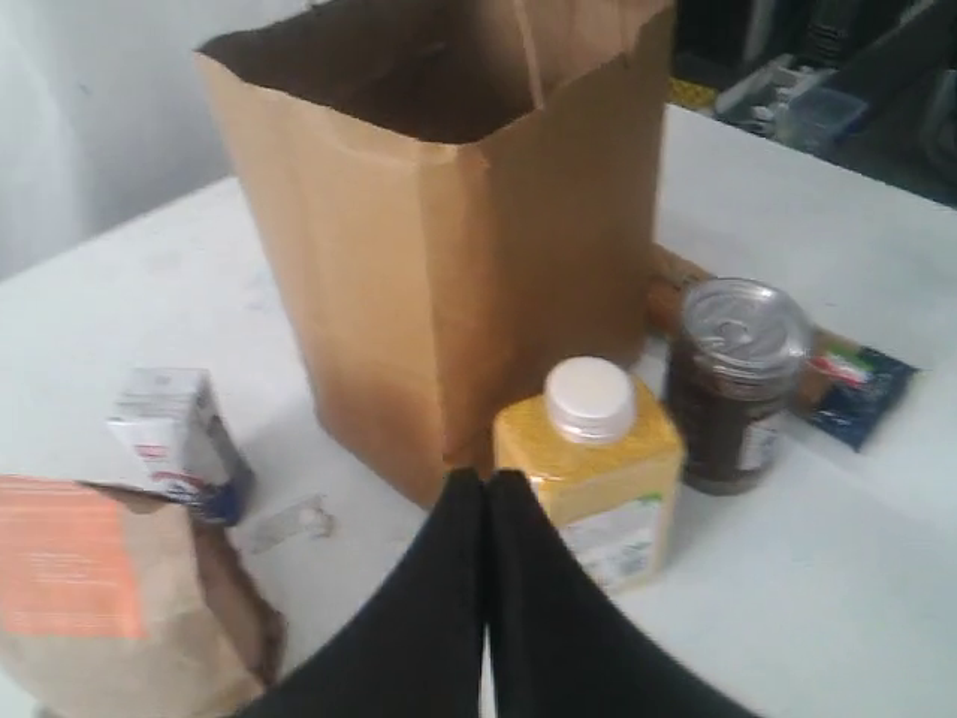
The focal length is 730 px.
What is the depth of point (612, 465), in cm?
33.8
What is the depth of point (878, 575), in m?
0.427
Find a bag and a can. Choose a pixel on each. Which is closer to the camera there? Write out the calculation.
Bag: pixel (456, 228), depth ≈ 31.0 cm
Can: pixel (742, 343), depth ≈ 41.2 cm
Compare the depths: 31.0 < 41.2
Closer to the camera: bag
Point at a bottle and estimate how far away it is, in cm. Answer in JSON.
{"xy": [595, 445], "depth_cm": 33.4}
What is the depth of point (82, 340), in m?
0.608
